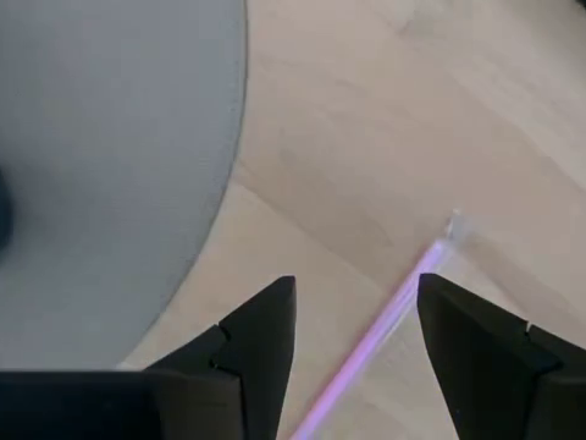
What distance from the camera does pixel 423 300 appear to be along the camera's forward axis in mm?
100

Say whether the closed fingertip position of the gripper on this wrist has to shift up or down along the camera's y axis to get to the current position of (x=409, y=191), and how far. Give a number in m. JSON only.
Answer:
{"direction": "up", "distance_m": 0.032}

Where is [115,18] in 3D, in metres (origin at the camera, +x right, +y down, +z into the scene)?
(-0.072, -0.082, 0.166)

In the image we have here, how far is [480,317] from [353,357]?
0.114 m

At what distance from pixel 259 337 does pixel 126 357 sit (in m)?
0.134

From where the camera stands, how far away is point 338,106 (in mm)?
171

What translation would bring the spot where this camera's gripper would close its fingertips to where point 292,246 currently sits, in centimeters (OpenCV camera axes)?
(-1.7, -0.8, 6.7)

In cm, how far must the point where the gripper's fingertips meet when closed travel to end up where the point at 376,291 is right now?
7.3

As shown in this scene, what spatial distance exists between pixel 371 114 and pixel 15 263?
165 millimetres

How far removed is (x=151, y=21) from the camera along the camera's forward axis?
0.545ft

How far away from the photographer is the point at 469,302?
0.269 feet

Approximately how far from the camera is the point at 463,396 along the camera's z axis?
0.078 metres

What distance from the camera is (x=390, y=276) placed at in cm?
17.7

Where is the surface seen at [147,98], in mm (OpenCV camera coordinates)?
(-61, -51, 169)

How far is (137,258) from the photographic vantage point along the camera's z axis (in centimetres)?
17.4

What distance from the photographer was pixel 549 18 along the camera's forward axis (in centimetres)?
17.0

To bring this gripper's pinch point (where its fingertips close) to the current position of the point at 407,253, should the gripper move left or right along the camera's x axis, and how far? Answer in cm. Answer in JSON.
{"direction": "right", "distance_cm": 3.5}

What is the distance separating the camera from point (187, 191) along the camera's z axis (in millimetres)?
172

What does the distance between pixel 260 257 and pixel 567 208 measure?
14.4 cm

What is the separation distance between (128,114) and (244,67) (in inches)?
2.06

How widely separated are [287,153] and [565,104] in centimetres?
12.9

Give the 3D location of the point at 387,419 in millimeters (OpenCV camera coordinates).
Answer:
(45, 94, 182)
